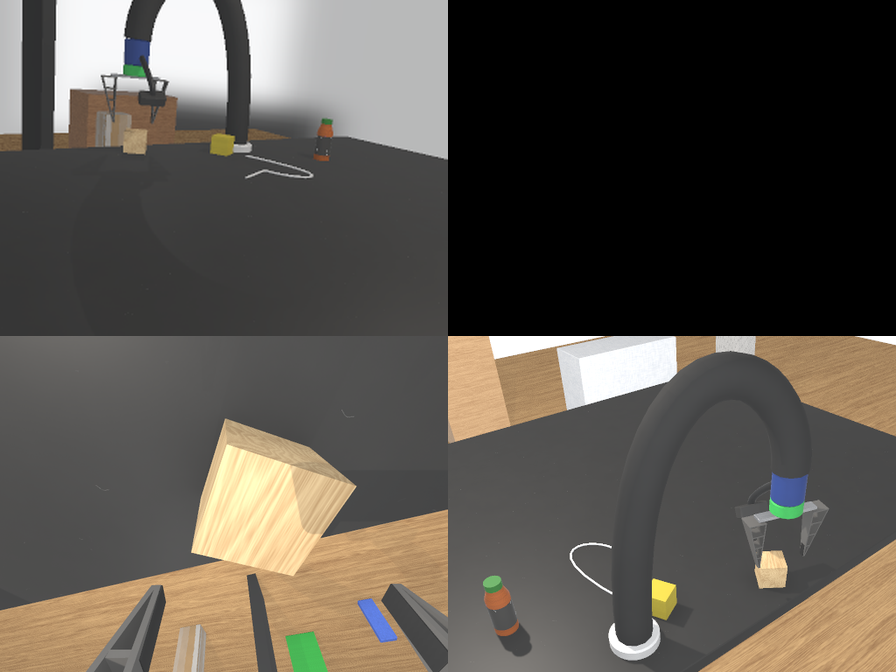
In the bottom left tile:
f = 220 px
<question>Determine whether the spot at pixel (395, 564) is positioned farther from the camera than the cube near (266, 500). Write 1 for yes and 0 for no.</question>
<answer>1</answer>
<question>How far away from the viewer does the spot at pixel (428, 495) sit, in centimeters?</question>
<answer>Depth: 14.2 centimeters.</answer>
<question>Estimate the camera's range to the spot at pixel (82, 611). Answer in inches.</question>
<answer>Roughly 58.9 inches from the viewpoint.</answer>
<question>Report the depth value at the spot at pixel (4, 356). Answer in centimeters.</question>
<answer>10.2 centimeters or so.</answer>
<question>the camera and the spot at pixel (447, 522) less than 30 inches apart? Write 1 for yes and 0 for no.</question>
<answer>0</answer>
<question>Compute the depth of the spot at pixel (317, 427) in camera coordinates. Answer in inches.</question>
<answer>It's 4.7 inches away.</answer>
